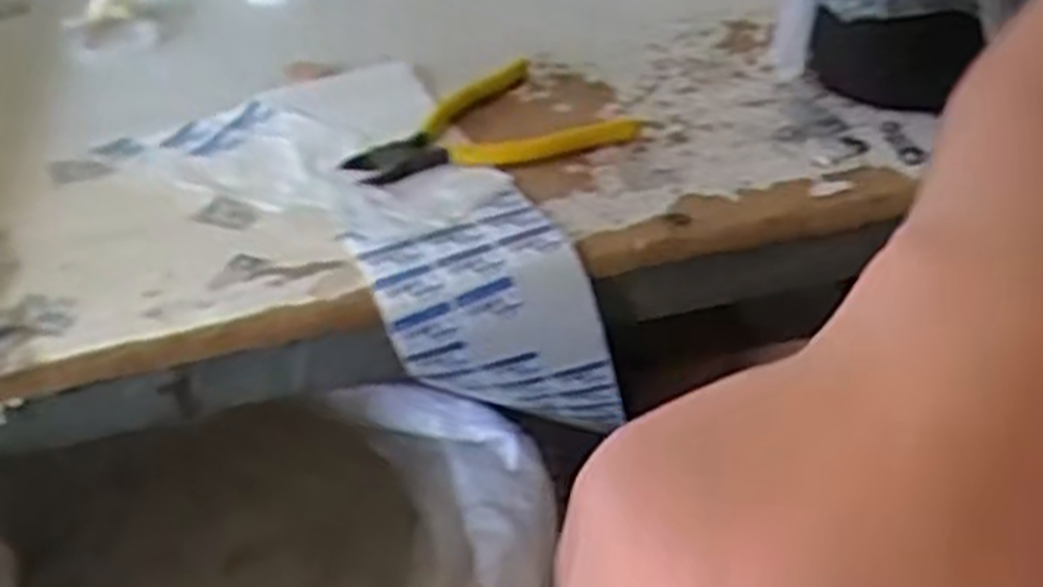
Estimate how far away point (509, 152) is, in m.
0.627
